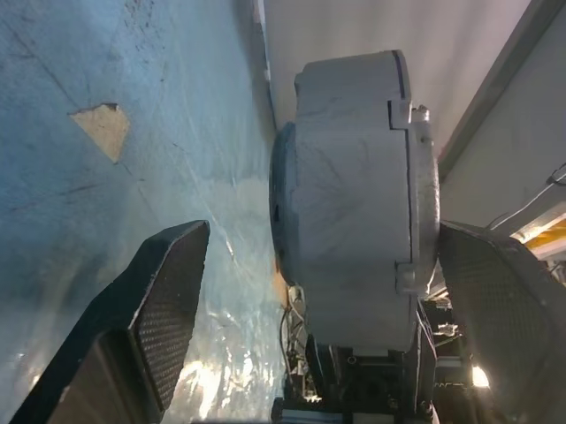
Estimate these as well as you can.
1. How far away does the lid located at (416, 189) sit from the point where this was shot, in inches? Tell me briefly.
Measured from the camera, the lid located at (416, 189) is 3 inches away.
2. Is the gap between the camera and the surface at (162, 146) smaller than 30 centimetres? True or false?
true
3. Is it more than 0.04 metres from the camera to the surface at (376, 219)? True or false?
true
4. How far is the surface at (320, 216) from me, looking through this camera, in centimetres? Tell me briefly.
From the viewpoint of this photo, the surface at (320, 216) is 9 centimetres away.
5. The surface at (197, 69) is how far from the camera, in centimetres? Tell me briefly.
Along the camera's viewing axis, the surface at (197, 69) is 25 centimetres out.
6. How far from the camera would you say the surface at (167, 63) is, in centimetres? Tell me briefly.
In camera coordinates, the surface at (167, 63) has a depth of 19 centimetres.
